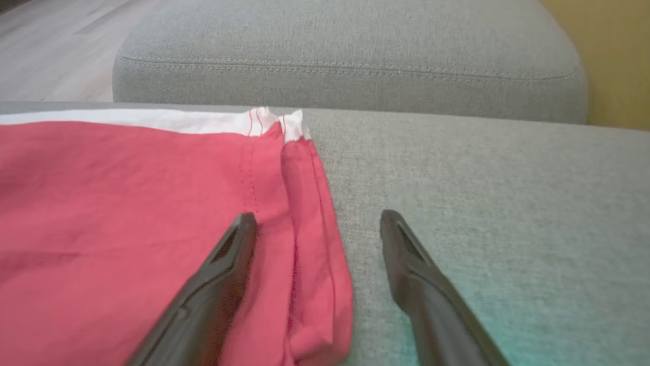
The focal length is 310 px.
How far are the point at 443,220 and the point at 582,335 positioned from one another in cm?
5.3

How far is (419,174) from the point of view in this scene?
0.463 ft

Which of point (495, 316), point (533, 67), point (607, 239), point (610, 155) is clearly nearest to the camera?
point (495, 316)

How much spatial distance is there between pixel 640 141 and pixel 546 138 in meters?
0.058

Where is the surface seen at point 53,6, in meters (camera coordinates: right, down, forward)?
(-1.529, -0.998, 1.656)

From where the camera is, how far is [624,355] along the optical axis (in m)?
0.083

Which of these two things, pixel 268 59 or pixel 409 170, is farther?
pixel 268 59

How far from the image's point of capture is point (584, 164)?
0.151 m

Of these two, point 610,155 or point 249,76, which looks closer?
point 610,155

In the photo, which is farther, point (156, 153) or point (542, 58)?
point (542, 58)

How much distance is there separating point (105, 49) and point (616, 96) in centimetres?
154.1

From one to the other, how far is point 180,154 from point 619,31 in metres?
0.461

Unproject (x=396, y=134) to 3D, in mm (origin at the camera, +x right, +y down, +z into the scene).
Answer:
(38, -26, 168)

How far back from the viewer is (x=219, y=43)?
337 mm

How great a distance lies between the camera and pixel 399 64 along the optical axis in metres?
0.308

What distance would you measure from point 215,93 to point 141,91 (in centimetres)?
9.6

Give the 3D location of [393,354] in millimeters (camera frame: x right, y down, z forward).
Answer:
(19, 47, 83)

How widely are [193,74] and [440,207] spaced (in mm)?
312

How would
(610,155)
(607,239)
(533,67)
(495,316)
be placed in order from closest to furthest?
(495,316)
(607,239)
(610,155)
(533,67)

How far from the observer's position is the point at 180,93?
34.6cm

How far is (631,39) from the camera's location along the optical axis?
0.322m

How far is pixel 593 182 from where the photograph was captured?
140 mm

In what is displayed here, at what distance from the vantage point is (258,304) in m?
0.086
